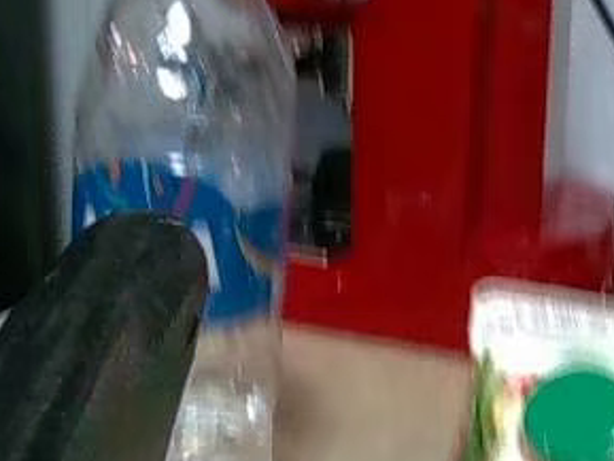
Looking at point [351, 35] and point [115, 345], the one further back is point [351, 35].
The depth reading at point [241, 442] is 25.7 centimeters.
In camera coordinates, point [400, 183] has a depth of 46.1 centimeters.
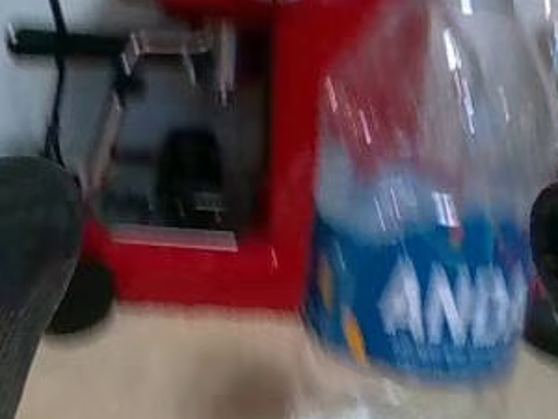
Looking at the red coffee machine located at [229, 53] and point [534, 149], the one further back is the red coffee machine located at [229, 53].
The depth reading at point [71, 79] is 62.3 centimeters.
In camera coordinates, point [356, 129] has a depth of 19.4 centimeters.
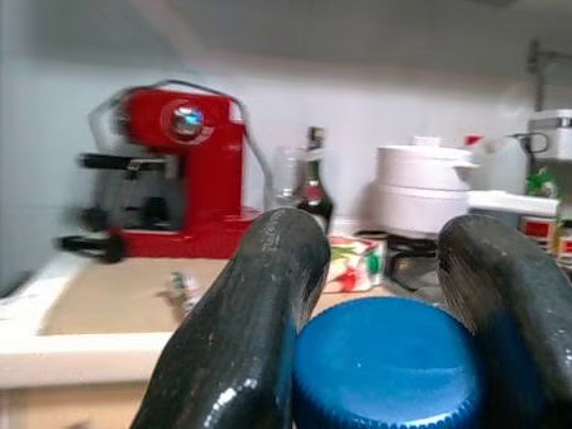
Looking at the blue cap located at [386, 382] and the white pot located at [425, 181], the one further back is the white pot.
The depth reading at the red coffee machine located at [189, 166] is 86.6 centimeters.
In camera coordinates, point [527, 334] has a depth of 6.1 centimeters.
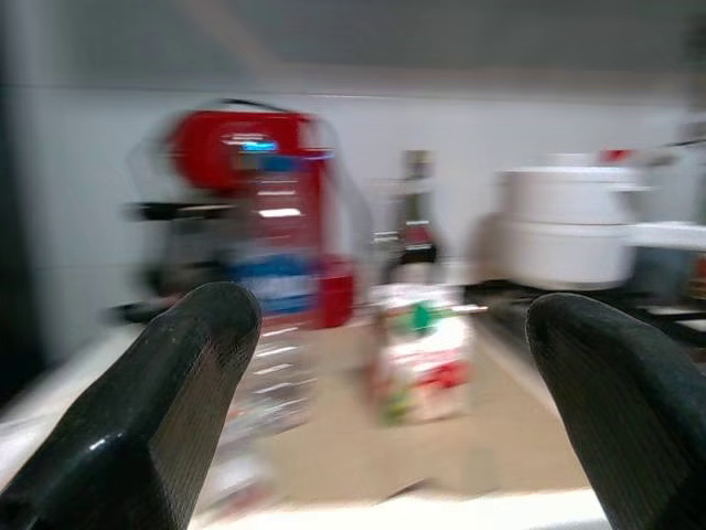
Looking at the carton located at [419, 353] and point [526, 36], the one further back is point [526, 36].
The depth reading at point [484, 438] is 34.1 centimeters.
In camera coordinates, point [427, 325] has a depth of 36.1 centimeters.
